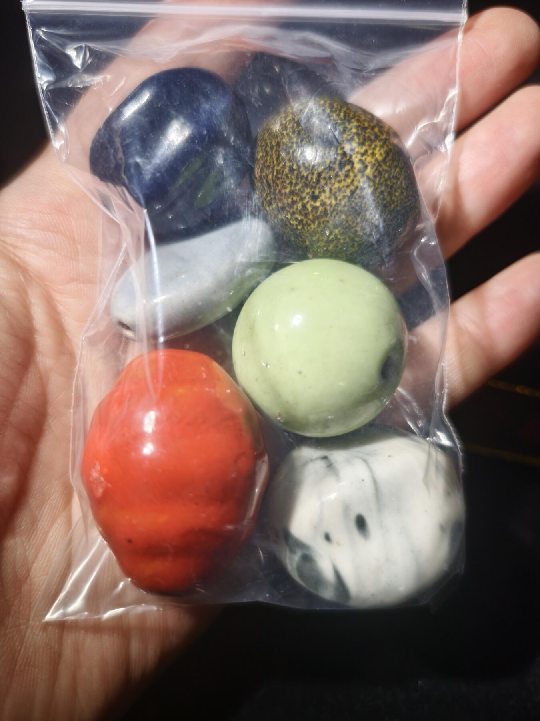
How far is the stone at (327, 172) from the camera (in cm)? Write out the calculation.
Edges: (336, 98), (336, 259)
Physical span ~ 3.0 cm
Apparent span = 259 - 98 = 161 px
Focal length ~ 480 px
Depth = focal length * physical span / apparent span = 480 * 3.0 / 161 = 8.9 cm
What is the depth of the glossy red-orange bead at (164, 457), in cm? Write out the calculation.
Edges: (174, 349), (174, 593)
Physical span ~ 4.3 cm
Apparent span = 593 - 349 = 244 px
Depth = focal length * physical span / apparent span = 480 * 4.3 / 244 = 8.5 cm
